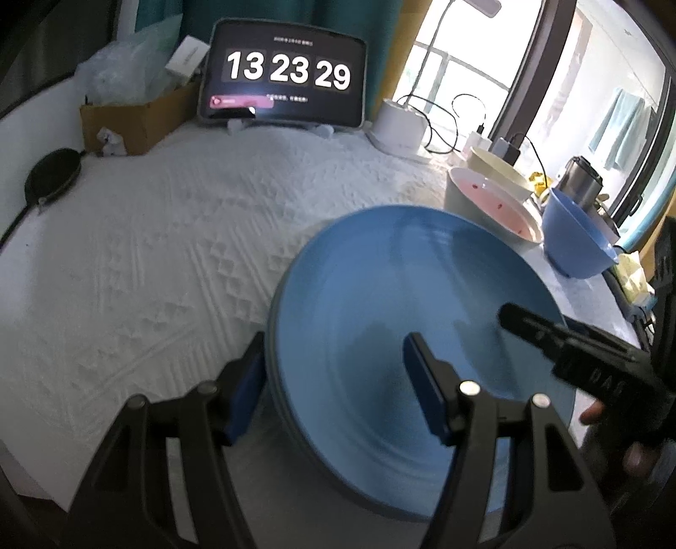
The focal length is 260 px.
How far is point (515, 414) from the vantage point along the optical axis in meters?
0.062

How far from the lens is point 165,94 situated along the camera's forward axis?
195 mm

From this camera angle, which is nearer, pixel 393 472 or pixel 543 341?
pixel 393 472

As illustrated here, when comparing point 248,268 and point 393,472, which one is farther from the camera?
point 248,268

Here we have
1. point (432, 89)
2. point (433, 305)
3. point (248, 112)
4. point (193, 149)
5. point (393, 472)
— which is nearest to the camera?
point (393, 472)

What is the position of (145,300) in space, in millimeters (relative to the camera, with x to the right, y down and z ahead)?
(-114, 17, 124)

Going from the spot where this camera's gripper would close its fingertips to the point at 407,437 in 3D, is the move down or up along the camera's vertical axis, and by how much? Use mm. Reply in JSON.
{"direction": "down", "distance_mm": 40}

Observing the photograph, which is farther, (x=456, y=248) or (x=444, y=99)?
(x=444, y=99)

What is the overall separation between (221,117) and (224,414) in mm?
349

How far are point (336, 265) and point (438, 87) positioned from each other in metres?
2.109

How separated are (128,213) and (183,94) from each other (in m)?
0.200

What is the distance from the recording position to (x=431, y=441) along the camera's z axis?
0.315 feet

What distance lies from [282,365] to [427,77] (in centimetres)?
215.3

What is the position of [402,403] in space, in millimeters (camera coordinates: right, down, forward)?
(31, 62, 109)

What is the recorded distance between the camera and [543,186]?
1.279ft

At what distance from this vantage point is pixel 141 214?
0.163 meters

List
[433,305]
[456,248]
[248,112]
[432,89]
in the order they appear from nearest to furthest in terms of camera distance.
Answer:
1. [433,305]
2. [456,248]
3. [248,112]
4. [432,89]

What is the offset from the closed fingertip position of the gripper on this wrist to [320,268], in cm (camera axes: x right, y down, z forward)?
(-0.8, -3.7, 0.4)

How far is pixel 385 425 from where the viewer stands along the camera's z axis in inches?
3.94

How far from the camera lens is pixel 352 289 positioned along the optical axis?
0.142 m

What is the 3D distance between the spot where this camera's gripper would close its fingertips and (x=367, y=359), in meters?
0.019

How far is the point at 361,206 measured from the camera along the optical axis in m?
0.238

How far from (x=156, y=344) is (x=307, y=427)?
95 millimetres

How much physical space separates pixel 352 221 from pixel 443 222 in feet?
0.246

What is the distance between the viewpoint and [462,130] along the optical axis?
180.3 centimetres

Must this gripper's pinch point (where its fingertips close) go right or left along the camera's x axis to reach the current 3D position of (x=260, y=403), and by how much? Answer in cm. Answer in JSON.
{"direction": "left", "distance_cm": 3.6}

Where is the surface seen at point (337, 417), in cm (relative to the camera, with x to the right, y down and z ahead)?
(0.0, 6.0, 9.5)
